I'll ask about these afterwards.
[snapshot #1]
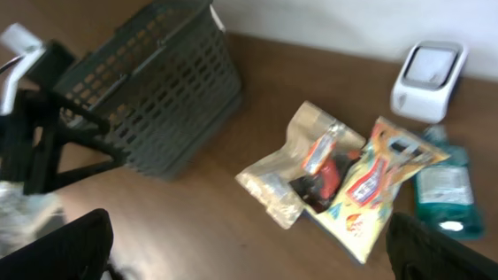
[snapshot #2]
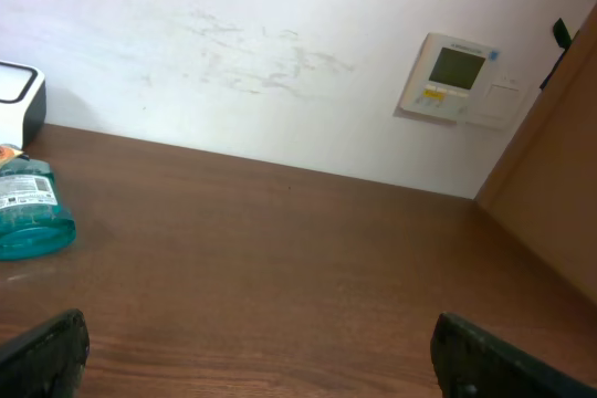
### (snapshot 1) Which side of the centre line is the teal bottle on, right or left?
Right.

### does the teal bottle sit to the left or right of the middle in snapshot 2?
Left.

